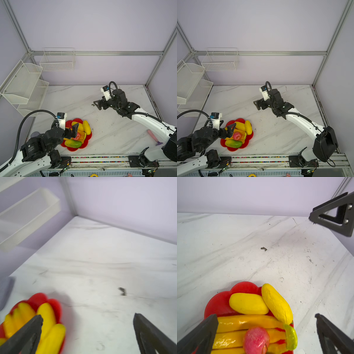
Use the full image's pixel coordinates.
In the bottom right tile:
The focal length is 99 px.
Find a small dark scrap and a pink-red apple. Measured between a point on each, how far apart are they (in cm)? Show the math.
Small dark scrap: at (263, 248), depth ≈ 49.4 cm
Pink-red apple: at (256, 339), depth ≈ 21.2 cm
Difference across the image ≈ 22.4 cm
Depth difference = 49.4 − 21.2 = 28.2 cm
Straight-line distance = √(difference across the image² + depth difference²) = √(22.4² + 28.2²) = 36.0 cm
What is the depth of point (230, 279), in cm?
37.0
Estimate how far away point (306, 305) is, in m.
0.38
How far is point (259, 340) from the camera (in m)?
0.21
